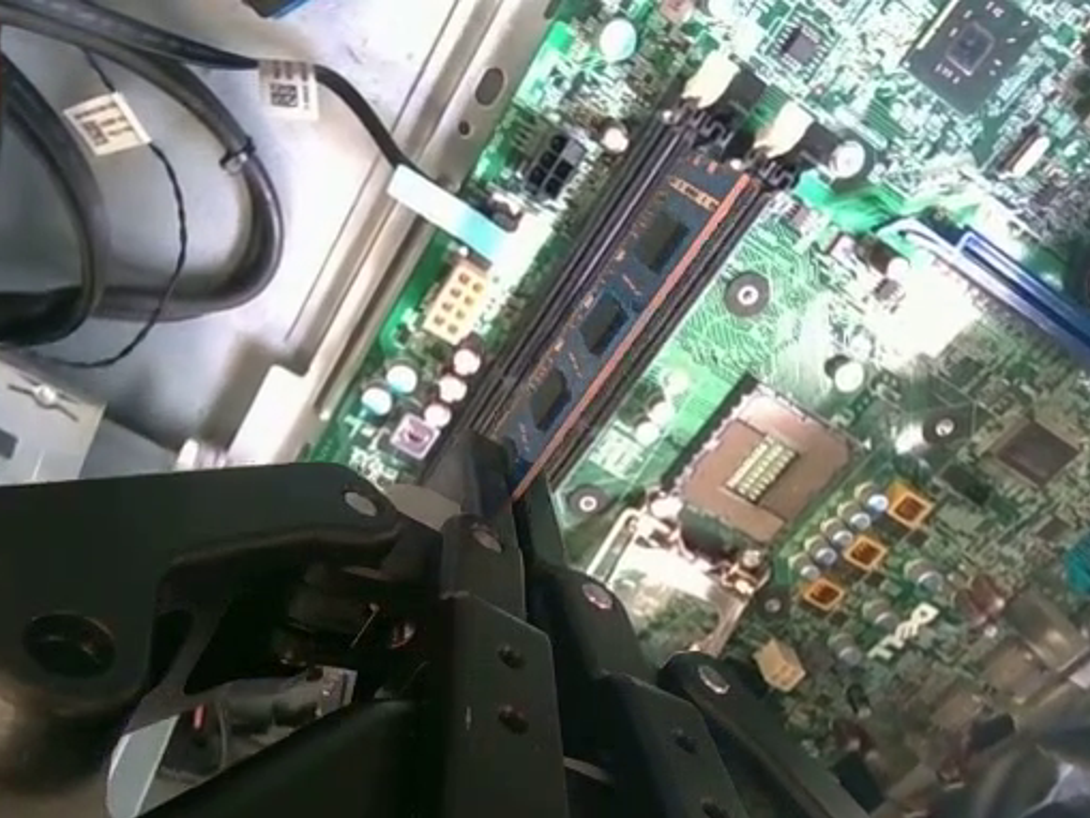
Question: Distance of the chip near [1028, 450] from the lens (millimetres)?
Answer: 246mm

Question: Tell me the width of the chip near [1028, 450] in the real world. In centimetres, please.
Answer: 1.5cm

